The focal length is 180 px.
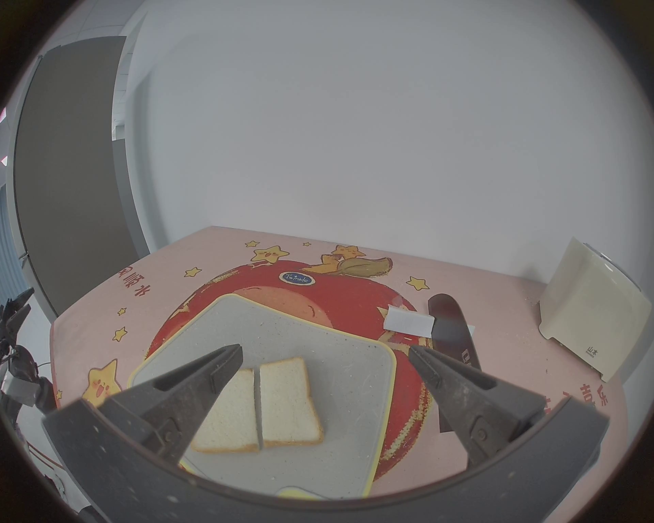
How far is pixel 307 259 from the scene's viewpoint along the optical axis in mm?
361

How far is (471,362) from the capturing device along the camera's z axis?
0.352ft

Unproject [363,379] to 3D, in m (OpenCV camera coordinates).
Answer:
(0.036, 0.115, 0.153)

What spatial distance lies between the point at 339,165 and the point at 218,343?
1.253 ft

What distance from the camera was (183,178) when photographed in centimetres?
50.8

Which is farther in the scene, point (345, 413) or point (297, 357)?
point (297, 357)

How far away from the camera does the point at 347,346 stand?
0.188 meters

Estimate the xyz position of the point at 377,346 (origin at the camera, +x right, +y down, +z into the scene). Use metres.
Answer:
(0.058, 0.096, 0.187)

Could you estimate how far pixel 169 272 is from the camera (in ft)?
0.995

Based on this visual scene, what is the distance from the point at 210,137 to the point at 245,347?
0.580 m

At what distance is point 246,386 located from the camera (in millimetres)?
134

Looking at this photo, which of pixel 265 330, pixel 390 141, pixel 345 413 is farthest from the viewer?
pixel 390 141

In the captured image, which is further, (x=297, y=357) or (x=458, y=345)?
(x=297, y=357)

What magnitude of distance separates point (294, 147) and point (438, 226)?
1.196 feet

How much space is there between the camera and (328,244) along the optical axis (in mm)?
421

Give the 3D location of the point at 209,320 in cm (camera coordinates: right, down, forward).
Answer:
(-15.8, 8.0, 20.8)

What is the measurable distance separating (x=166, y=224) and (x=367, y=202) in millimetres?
911

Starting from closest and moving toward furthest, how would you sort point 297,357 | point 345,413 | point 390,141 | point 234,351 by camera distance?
1. point 234,351
2. point 345,413
3. point 297,357
4. point 390,141

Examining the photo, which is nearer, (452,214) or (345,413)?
(345,413)

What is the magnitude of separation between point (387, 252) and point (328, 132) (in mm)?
294

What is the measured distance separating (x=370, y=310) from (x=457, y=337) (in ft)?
0.395

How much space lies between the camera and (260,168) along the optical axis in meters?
0.411

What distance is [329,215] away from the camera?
412 mm
